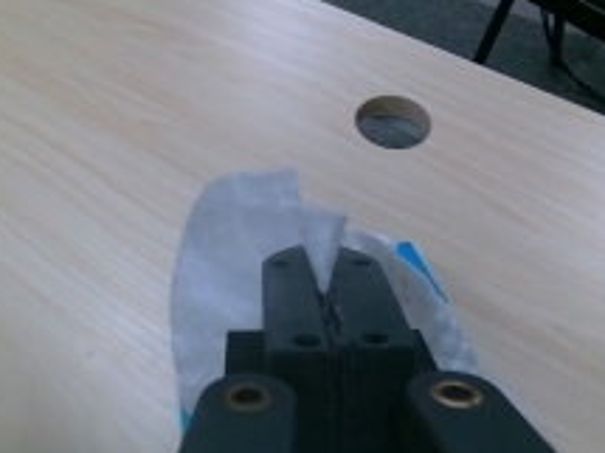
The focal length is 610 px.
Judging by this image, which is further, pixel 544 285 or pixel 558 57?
pixel 558 57

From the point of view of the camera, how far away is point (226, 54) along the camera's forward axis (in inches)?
17.54

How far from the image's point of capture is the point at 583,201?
37.6cm

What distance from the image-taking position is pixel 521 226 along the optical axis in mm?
363

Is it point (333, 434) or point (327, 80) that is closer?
point (333, 434)

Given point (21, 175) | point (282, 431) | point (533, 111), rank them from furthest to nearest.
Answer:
1. point (533, 111)
2. point (21, 175)
3. point (282, 431)

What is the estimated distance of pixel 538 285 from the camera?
340 millimetres

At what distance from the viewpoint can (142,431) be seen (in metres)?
0.281

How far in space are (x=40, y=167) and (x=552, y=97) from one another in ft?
1.120

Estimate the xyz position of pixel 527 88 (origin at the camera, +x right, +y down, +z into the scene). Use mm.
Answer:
(153, -94, 433)

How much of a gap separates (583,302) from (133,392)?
0.790ft

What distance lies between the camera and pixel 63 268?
1.092ft

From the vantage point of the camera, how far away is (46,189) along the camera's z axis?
36.6 centimetres

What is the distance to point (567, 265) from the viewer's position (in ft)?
1.143

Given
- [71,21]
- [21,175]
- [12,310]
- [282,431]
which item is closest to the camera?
[282,431]

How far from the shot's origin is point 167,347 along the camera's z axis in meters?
0.307

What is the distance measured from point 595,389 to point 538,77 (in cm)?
147.8

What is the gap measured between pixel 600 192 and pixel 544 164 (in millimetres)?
36

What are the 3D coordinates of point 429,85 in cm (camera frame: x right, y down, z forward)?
(8.6, -9.6, 43.1)

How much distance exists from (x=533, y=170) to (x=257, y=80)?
0.625 feet

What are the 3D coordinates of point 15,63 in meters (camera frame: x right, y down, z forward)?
(-0.207, -0.117, 0.433)

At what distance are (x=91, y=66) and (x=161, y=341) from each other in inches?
8.98

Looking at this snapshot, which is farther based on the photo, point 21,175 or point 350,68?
point 350,68
